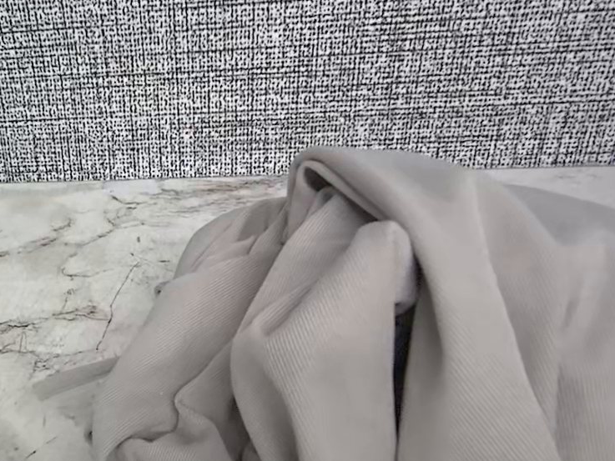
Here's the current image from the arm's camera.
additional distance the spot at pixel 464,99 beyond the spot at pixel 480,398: 34.3 centimeters
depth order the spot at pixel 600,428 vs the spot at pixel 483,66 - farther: The spot at pixel 483,66
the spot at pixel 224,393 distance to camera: 20.2 centimeters
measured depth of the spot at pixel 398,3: 46.5 centimeters
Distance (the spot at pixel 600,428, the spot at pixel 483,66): 35.4 centimeters
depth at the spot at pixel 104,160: 47.3 centimeters
